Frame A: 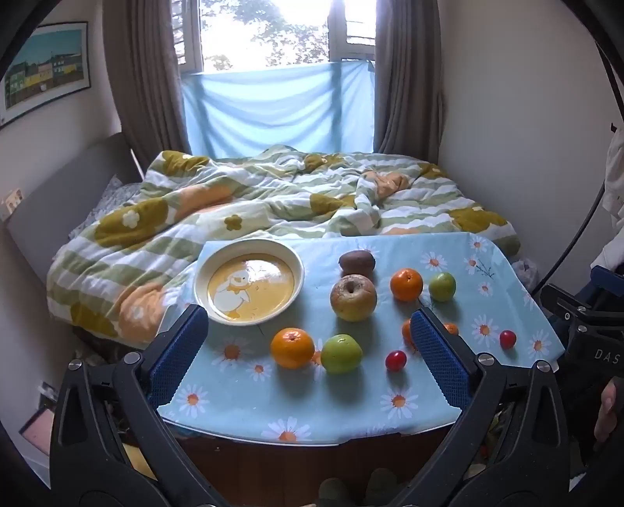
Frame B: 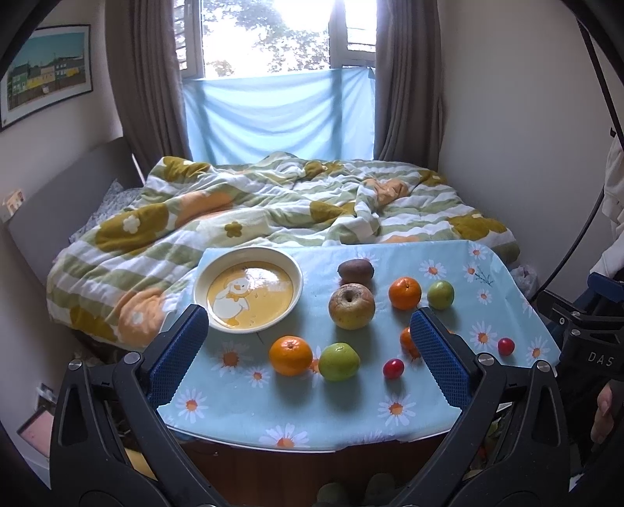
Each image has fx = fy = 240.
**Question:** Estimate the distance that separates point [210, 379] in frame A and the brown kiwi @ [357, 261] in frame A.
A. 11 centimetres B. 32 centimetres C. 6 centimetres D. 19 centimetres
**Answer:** B

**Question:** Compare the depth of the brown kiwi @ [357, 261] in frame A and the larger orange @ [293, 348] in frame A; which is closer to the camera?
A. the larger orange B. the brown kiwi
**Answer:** A

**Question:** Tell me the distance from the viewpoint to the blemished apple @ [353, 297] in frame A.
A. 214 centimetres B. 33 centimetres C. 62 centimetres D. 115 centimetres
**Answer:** B

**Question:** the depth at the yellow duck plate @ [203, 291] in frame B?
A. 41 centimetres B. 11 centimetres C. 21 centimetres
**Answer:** A

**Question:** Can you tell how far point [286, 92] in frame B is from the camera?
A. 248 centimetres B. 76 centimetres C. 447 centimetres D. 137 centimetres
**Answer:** D

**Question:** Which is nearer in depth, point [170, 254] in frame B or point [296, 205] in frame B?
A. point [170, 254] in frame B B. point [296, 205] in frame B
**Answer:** A

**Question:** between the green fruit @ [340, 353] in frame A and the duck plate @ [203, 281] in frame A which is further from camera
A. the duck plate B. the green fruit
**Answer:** A

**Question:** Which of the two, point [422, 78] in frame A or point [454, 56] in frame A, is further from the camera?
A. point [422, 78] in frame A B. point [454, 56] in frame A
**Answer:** A

